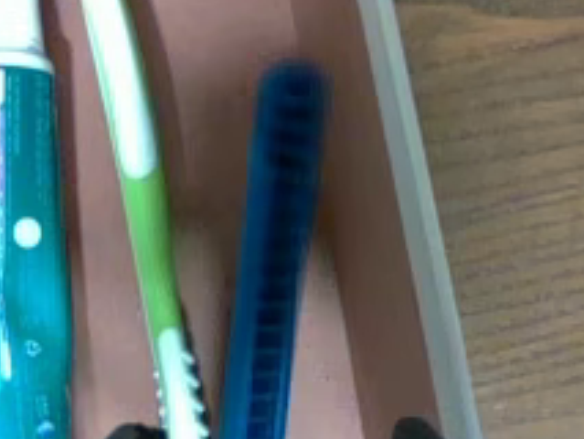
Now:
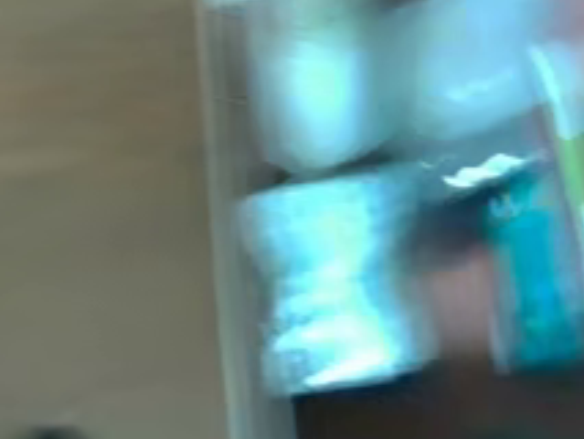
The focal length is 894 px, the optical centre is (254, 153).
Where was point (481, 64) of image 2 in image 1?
out of view
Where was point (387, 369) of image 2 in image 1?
out of view
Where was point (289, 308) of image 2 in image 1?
out of view
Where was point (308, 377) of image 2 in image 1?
out of view
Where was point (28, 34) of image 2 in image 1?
out of view
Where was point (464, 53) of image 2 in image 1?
out of view
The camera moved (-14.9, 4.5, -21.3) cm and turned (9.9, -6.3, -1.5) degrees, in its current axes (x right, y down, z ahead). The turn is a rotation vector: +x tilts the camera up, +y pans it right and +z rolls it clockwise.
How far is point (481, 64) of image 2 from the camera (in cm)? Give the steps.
In image 1: out of view, so can't triangulate
Estimated depth ≈ 27.8 cm
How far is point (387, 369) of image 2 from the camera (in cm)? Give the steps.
In image 1: out of view, so can't triangulate
Estimated depth ≈ 35.2 cm
